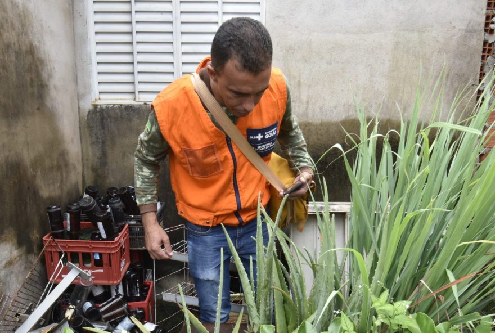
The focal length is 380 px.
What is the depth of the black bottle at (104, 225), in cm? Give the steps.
Endpoints: (101, 210), (109, 240)
True size ≈ 20.9 cm
Size in pixels = √((109 − 101)² + (240 − 210)²) = 31 px
Distance from the camera = focal length × true size ÷ size in pixels = 380 × 20.9 ÷ 31 = 256.2 cm
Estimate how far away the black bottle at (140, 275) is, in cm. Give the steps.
Endpoints: (131, 263), (143, 285)
True size ≈ 19.0 cm
Size in pixels = √((143 − 131)² + (285 − 263)²) = 25 px
Distance from the camera = focal length × true size ÷ size in pixels = 380 × 19.0 ÷ 25 = 288.8 cm
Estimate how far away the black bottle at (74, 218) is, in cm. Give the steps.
Endpoints: (73, 202), (73, 239)
True size ≈ 25.3 cm
Size in pixels = 239 − 202 = 37 px
Distance from the camera = focal length × true size ÷ size in pixels = 380 × 25.3 ÷ 37 = 259.8 cm
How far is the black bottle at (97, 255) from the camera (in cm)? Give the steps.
Endpoints: (95, 230), (99, 266)
True size ≈ 24.7 cm
Size in pixels = √((99 − 95)² + (266 − 230)²) = 36 px
Distance from the camera = focal length × true size ÷ size in pixels = 380 × 24.7 ÷ 36 = 260.7 cm
